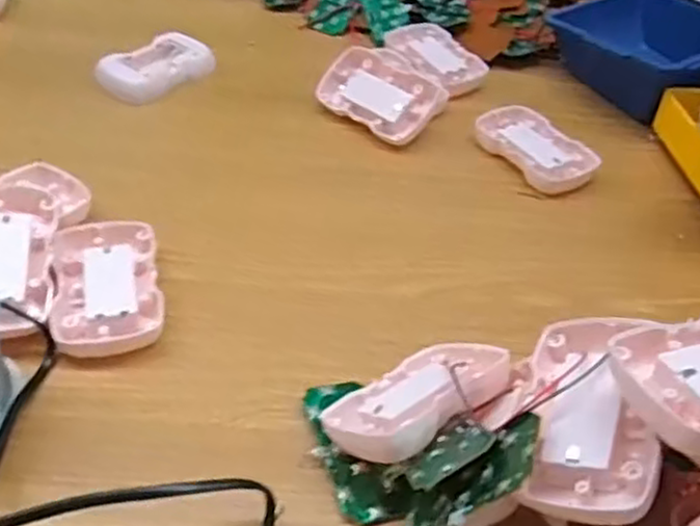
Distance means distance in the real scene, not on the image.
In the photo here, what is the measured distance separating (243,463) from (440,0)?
0.478 metres

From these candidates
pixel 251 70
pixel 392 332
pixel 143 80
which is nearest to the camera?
pixel 392 332

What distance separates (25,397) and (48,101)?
0.281m

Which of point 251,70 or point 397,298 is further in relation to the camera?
point 251,70

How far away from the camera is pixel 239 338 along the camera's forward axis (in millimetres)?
387

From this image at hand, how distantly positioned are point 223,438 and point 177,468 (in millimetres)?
26

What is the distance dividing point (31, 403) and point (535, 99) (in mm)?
438

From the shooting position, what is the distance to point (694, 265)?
46.8 centimetres

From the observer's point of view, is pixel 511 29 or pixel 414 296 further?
pixel 511 29

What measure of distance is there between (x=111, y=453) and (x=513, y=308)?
0.235 metres

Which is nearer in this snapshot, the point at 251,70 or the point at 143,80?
the point at 143,80

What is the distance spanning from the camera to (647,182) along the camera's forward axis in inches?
20.72

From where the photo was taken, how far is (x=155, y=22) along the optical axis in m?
0.634

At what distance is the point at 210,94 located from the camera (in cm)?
57.2

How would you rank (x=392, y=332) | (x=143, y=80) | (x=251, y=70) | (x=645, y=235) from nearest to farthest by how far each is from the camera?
(x=392, y=332) → (x=645, y=235) → (x=143, y=80) → (x=251, y=70)

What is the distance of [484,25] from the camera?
0.648m

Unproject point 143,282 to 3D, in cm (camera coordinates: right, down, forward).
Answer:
(-11.0, 1.0, 39.4)

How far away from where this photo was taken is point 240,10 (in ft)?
2.185

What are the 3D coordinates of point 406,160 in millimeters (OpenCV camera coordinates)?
(40, -72, 521)

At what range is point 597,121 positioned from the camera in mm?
586

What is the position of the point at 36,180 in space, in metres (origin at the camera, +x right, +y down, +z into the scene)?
(-0.192, -0.051, 0.452)

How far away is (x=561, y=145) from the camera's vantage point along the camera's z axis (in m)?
0.532

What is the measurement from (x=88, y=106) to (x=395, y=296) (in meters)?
0.287
